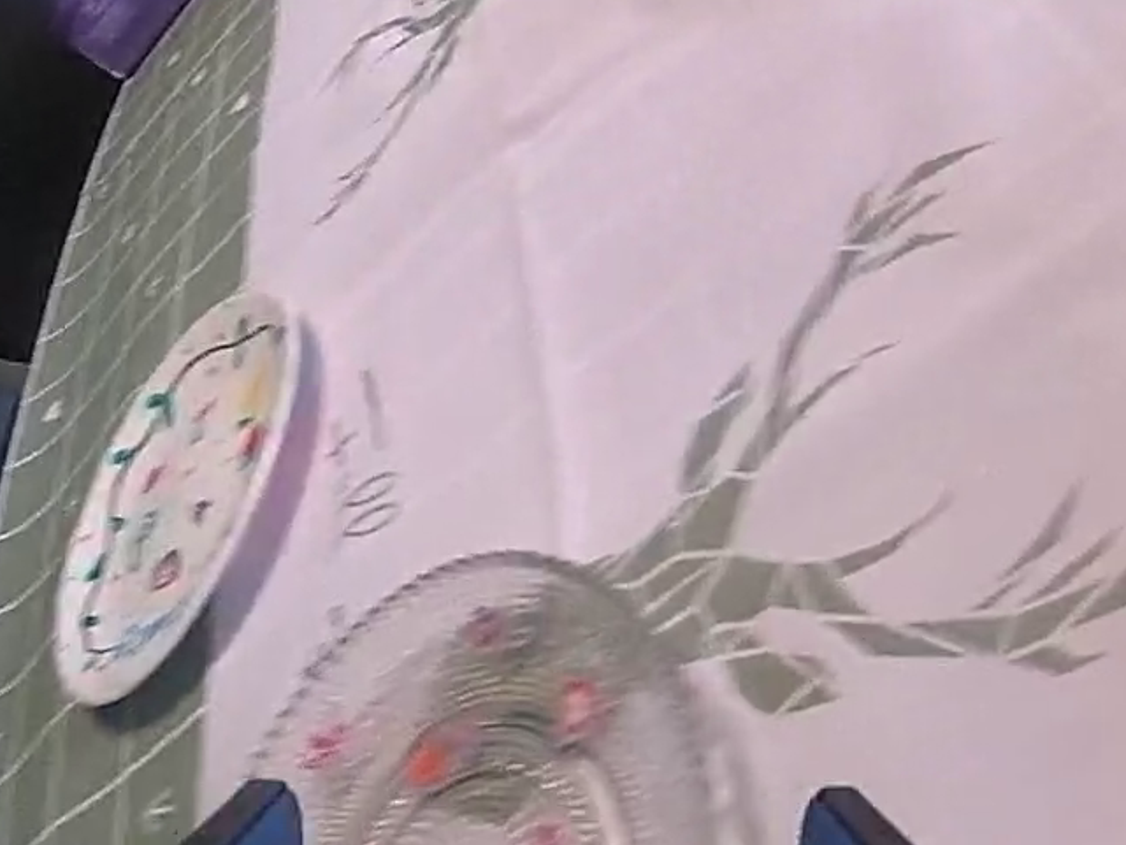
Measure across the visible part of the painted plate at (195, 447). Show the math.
Physical span: about 14.5 cm
Edge pixels: (86, 701), (259, 294)
Apparent span = sqrt((259 - 86)^2 + (701 - 294)^2) = 442 px
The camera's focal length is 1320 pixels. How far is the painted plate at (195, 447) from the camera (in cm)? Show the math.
Depth = focal length * physical span / apparent span = 1320 * 14.5 / 442 = 43.3 cm
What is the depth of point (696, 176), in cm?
28.8
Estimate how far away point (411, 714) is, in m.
0.277
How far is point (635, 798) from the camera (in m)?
0.220
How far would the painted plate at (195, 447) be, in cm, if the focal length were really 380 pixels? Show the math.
Depth = focal length * physical span / apparent span = 380 * 14.5 / 442 = 12.5 cm
